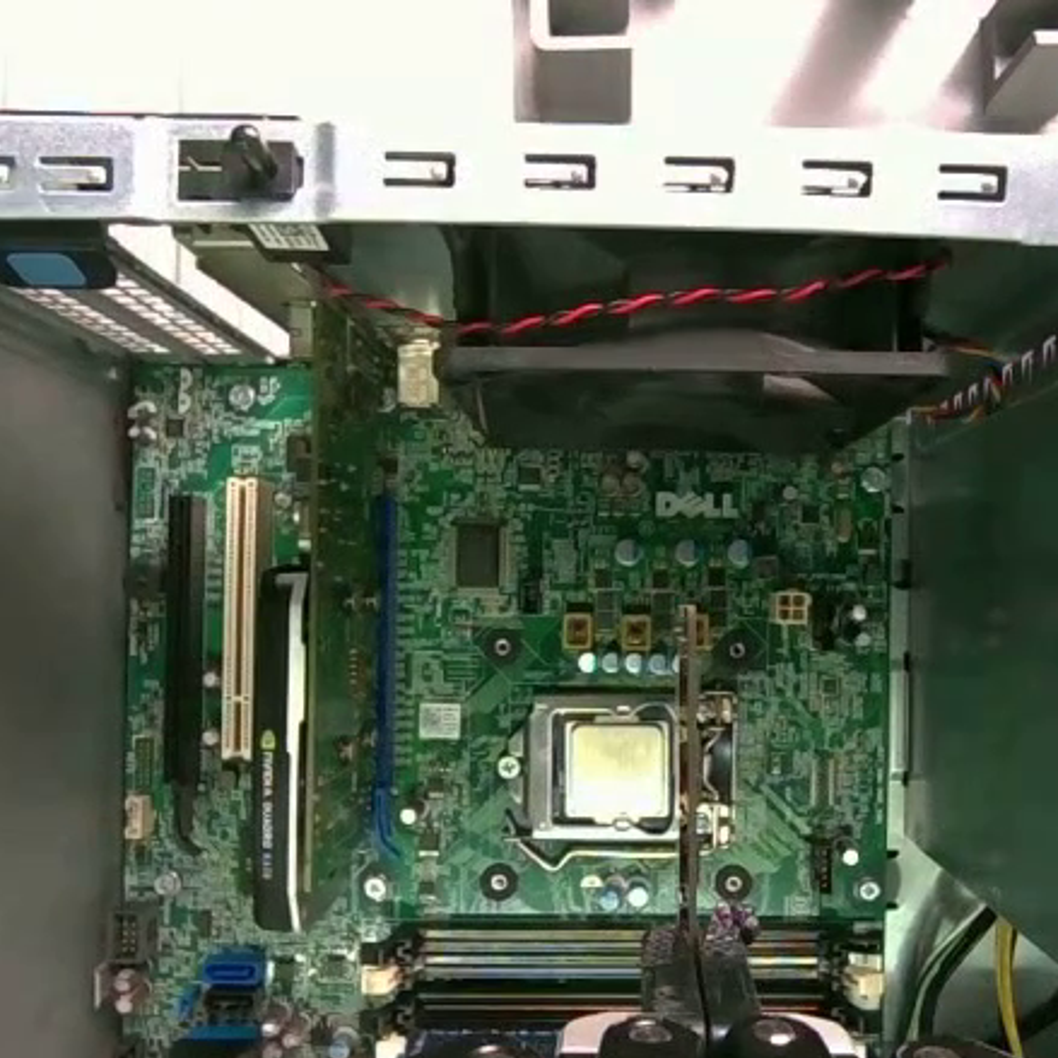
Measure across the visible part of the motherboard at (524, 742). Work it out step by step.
True span ≈ 24.3 cm
Endpoints: (129, 719), (887, 764)
Span in the image = √((887 - 129)² + (764 - 719)²) = 759 px
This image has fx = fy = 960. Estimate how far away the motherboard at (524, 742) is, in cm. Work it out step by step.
Distance from the camera = focal length · true span / span in the image = 960 · 24.3 / 759 = 30.7 cm
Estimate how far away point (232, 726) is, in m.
0.289
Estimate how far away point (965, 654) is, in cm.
26.7
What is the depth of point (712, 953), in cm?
15.3
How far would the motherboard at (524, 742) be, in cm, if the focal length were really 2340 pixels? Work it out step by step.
Distance from the camera = focal length · true span / span in the image = 2340 · 24.3 / 759 = 74.9 cm
